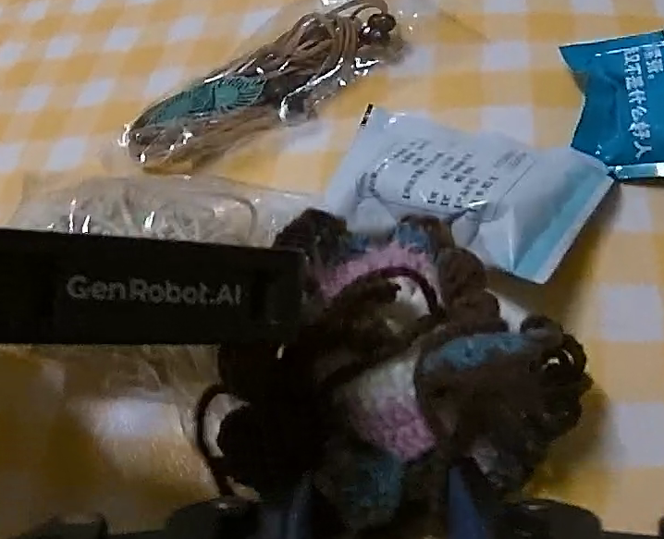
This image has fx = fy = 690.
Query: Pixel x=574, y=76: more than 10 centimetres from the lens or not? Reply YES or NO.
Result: YES
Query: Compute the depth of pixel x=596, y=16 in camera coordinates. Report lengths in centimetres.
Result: 26.9 centimetres
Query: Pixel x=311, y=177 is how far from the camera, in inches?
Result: 10.0 inches
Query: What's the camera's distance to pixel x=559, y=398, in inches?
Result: 5.6 inches
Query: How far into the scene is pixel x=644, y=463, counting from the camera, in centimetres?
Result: 17.2 centimetres
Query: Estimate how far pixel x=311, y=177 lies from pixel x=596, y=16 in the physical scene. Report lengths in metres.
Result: 0.144 metres
